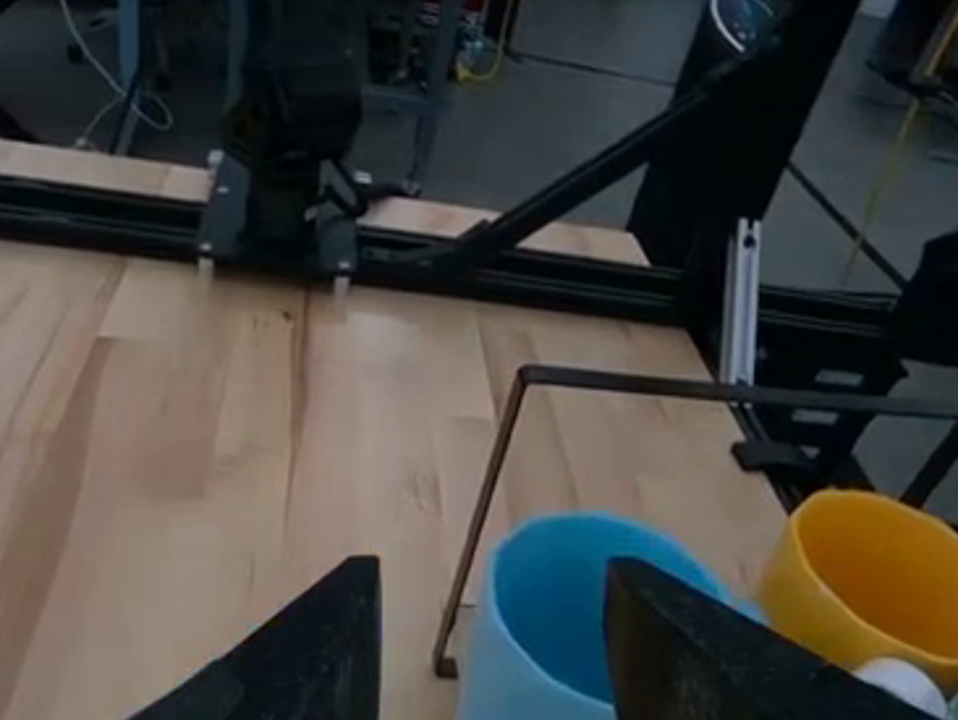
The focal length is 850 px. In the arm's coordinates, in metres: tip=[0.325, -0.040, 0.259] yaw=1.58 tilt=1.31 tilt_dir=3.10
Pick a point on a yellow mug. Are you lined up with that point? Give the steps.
Yellow mug: at (880, 587)
Where the gripper would land if lowered straight down: below the picture
Error right in the picture ≈ 0.212 m
Error up in the picture ≈ 0.185 m
Picture right, in the arm's axes = (cos(yaw), sin(yaw)) = (cos(1.58), sin(1.58)) = (-0.009, 1.000)
Picture up, in the arm's axes = (-sin(yaw), cos(yaw)) = (-1.000, -0.009)
Move = error right × picture right + error up × picture up = 0.212 × (-0.009, 1.000) + 0.185 × (-1.000, -0.009) = (-0.187, 0.210) m
New position = tip + move = (0.325, -0.040) + (-0.187, 0.210) = (0.138, 0.170) m
Distance to move = √((-0.187)² + 0.210²) = 0.281 m
Lined up (within 0.02 m)? 0.281 ≥ 0.02, so no
